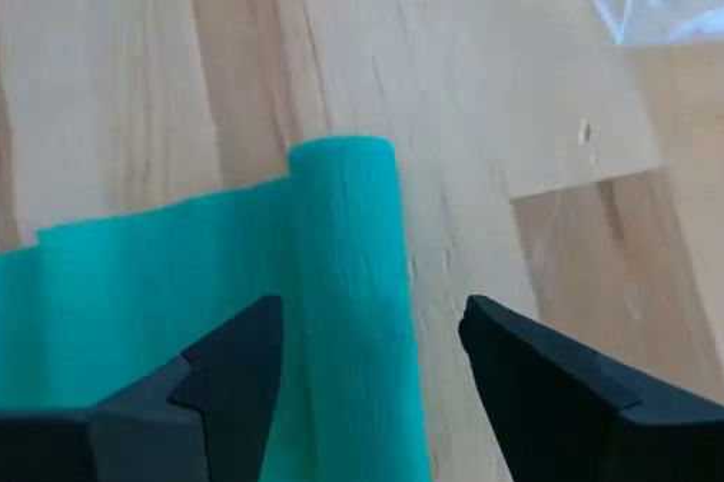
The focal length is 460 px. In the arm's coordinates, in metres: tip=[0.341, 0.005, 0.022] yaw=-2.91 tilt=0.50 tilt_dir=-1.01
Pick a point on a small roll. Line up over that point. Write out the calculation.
Small roll: pixel (348, 262)
Going straight down, the gripper lands at: (381, 311)
Error right in the picture ≈ -0.008 m
Error up in the picture ≈ 0.012 m
Picture right, in the arm's axes = (cos(yaw), sin(yaw)) = (cos(-2.91), sin(-2.91)) = (-0.973, -0.230)
Picture up, in the arm's axes = (-sin(yaw), cos(yaw)) = (0.230, -0.973)
Move = error right · picture right + error up · picture up = -0.008 · (-0.973, -0.230) + 0.012 · (0.230, -0.973) = (0.011, -0.010) m
Goal = tip + move = (0.341, 0.005) + (0.011, -0.010) = (0.352, -0.005) m
Length of the move = √(0.011² + (-0.010)²) = 0.015 m
Lined up before moving (within 0.02 m)? 0.015 < 0.02, so yes
